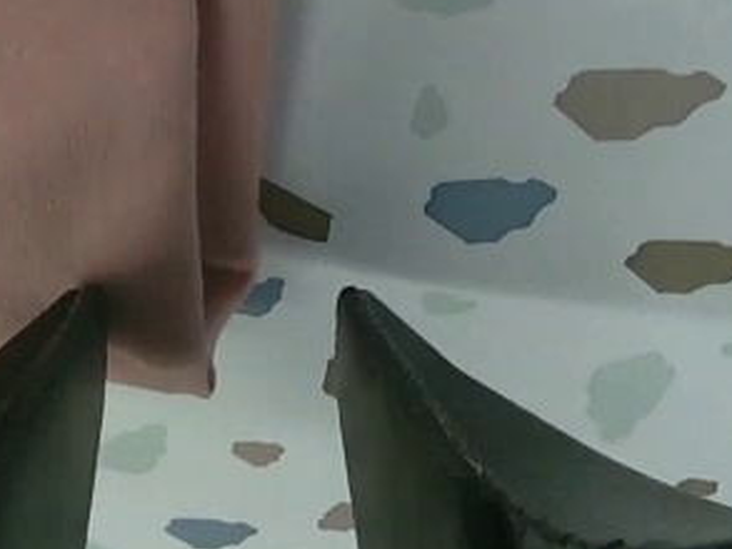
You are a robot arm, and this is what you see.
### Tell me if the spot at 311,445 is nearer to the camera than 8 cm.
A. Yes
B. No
B

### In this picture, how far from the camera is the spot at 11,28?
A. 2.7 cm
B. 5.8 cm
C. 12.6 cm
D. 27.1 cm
C

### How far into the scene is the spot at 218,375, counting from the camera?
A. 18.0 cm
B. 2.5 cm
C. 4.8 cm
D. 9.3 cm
A

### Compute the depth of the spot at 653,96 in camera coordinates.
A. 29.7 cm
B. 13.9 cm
B

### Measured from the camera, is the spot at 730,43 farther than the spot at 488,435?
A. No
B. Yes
B

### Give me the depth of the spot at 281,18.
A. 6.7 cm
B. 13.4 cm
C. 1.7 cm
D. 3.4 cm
B

